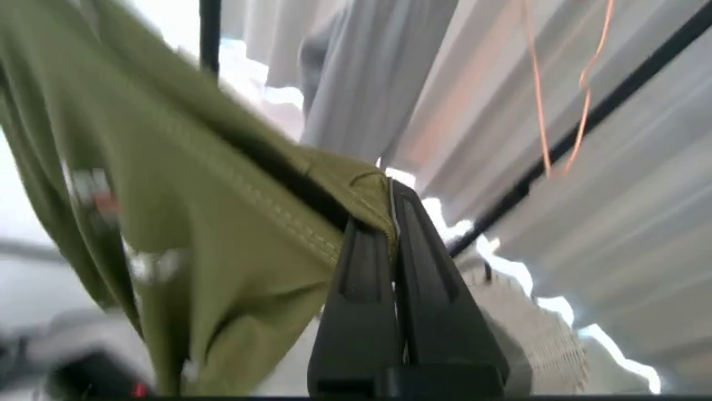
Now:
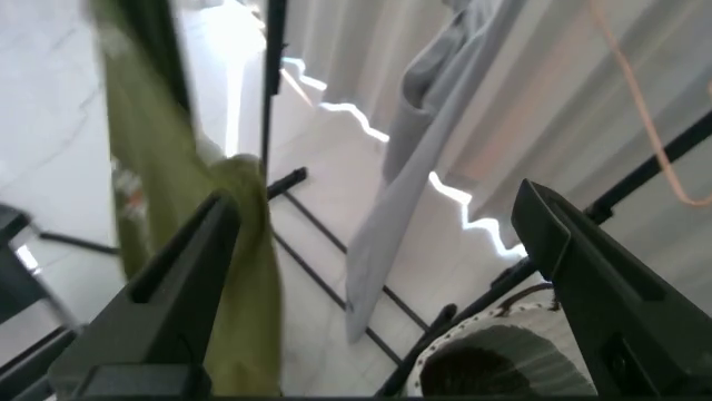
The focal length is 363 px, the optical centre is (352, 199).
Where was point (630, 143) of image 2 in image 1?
[551, 127]
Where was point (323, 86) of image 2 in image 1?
[265, 69]
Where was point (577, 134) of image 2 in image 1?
[507, 119]
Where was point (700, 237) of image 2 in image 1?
[608, 210]
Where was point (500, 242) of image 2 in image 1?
[441, 221]
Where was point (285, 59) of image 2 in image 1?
[225, 43]
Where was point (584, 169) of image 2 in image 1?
[514, 152]
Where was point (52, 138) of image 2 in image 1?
out of view
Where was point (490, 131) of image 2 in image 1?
[430, 117]
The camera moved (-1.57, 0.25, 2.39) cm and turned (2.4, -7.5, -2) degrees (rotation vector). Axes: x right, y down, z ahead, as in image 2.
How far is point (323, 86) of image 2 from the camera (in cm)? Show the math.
Match in image 1: (265, 69)
Lens distortion: small
With the camera's turn undone = (265, 69) rotated by (-2.4, 7.5, 2) degrees = (319, 86)
Parallax in x = 319 − 323 = -4 px, too small to triangulate
Depth by eye ≈ 167.4 cm
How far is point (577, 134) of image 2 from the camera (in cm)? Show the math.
Match in image 1: (507, 119)
Lens distortion: small
With the camera's turn undone = (507, 119) rotated by (-2.4, 7.5, 2) degrees = (568, 137)
Parallax in x = 568 − 577 = -9 px, too small to triangulate
Depth by eye ≈ 103.6 cm
